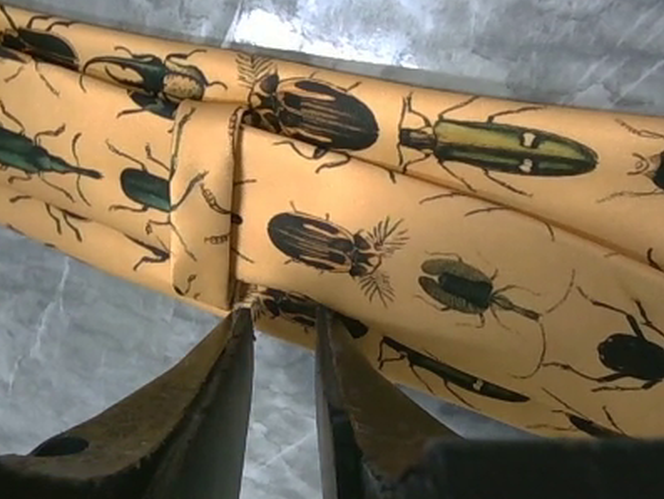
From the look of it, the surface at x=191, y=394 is 9.6 cm from the camera.
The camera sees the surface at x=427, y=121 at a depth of 11.6 cm.
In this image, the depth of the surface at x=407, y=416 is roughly 8.9 cm.
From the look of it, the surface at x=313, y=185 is 12.7 cm from the camera.
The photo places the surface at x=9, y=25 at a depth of 14.1 cm.
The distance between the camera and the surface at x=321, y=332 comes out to 13.1 cm.
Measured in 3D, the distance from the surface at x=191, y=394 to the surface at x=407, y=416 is 3.1 cm.
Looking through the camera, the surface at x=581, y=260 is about 11.4 cm away.
